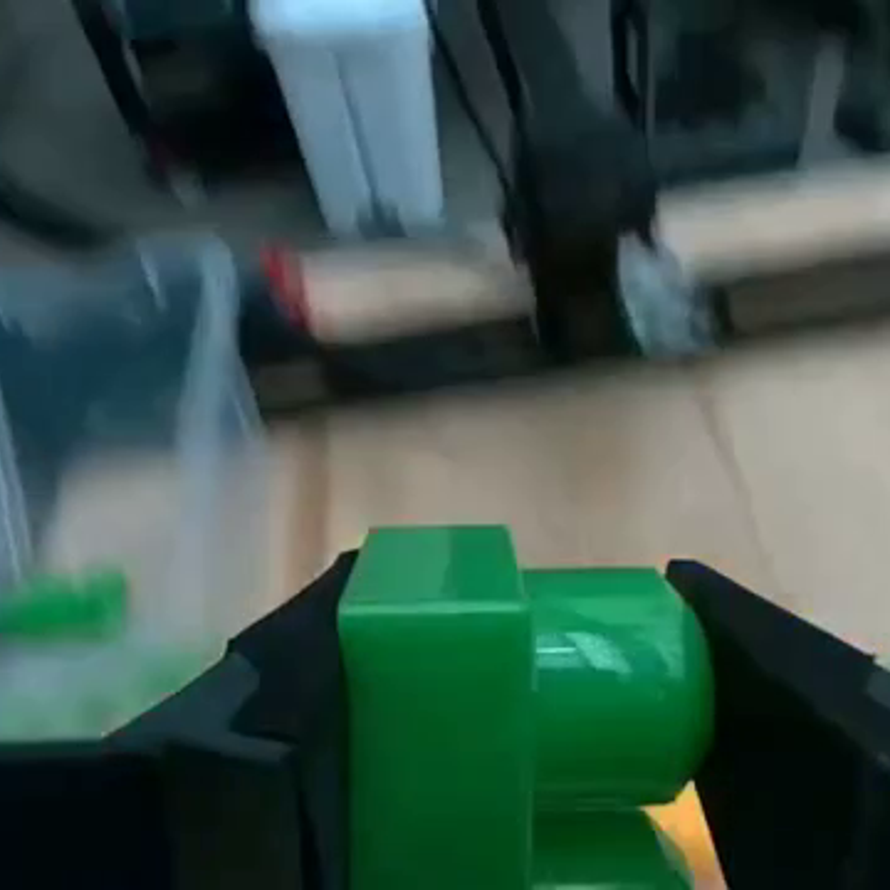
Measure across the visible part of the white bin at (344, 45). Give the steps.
True span ≈ 36.7 cm
Edges: (293, 118), (433, 107)
Apparent span = √((433 - 293)² + (118 - 107)²) = 140 px
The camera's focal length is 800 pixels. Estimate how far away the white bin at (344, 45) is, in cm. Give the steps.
Depth = focal length × true span / apparent span = 800 × 36.7 / 140 = 209.7 cm
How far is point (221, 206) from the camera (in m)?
2.42
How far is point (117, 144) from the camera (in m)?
2.79
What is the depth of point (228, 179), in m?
2.52
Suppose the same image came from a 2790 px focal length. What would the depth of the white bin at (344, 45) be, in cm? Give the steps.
Depth = focal length × true span / apparent span = 2790 × 36.7 / 140 = 731.4 cm
